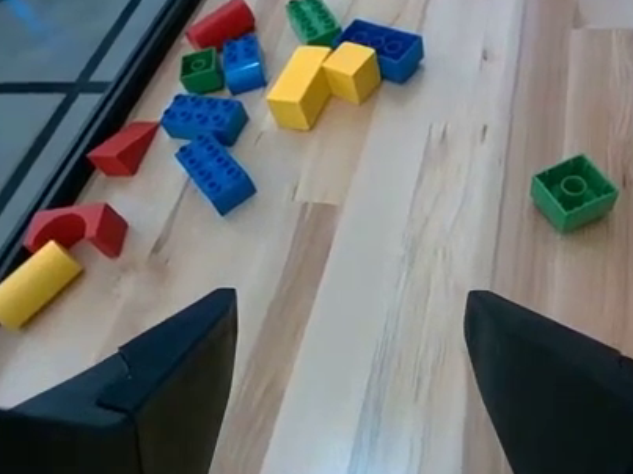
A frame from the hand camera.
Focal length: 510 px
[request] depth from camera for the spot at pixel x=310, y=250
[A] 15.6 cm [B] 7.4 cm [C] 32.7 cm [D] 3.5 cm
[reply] C
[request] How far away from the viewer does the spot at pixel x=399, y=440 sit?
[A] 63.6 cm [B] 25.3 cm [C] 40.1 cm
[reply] B
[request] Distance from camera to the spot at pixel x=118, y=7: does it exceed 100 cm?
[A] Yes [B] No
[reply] A
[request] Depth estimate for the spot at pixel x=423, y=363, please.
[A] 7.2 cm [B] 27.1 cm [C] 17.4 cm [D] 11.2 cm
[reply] B
